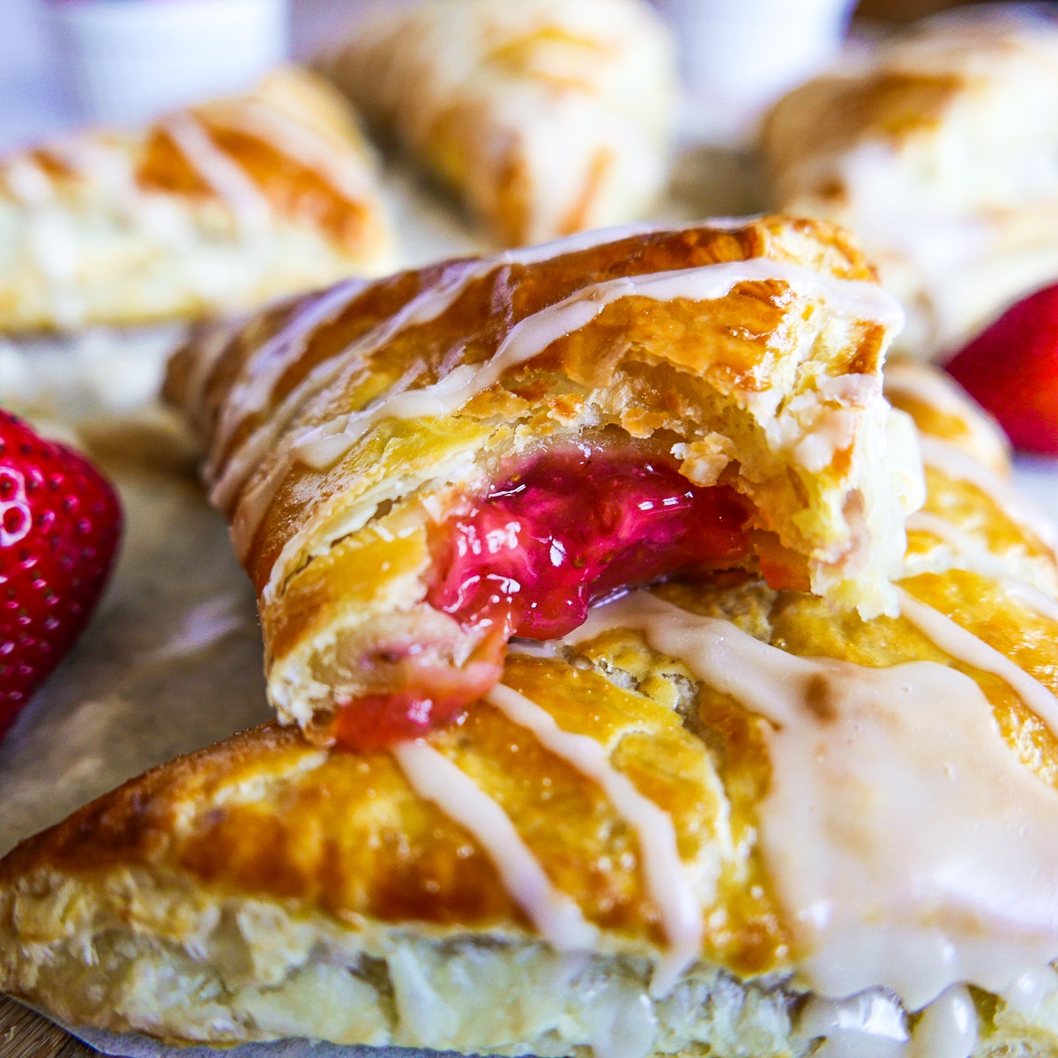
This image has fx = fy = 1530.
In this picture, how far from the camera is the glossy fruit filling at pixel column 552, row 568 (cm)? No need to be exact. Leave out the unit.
19
